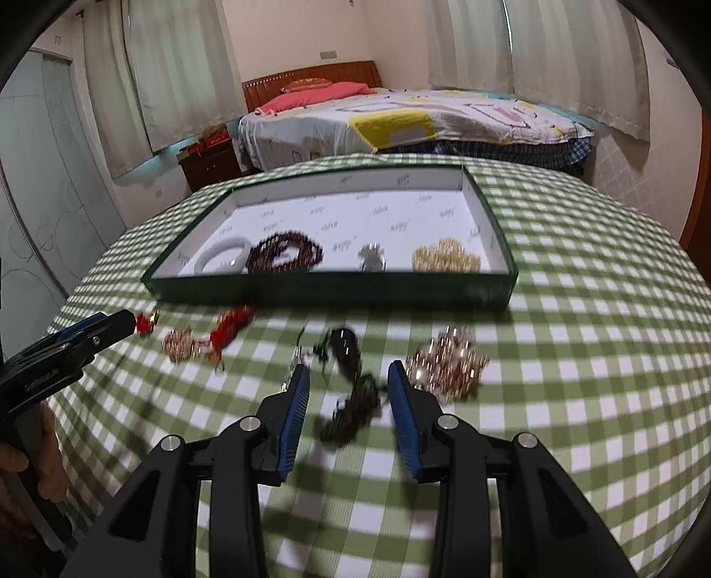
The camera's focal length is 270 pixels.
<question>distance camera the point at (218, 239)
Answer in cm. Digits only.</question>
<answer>31.6</answer>
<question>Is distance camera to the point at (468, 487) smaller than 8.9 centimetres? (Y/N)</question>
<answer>Y.</answer>
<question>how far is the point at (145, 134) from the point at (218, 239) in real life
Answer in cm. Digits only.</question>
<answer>234.1</answer>
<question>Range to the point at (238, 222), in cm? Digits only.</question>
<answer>33.8</answer>
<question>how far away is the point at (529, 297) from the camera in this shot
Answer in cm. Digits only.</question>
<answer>17.1</answer>
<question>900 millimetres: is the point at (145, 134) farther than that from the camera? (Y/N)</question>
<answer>Y.</answer>
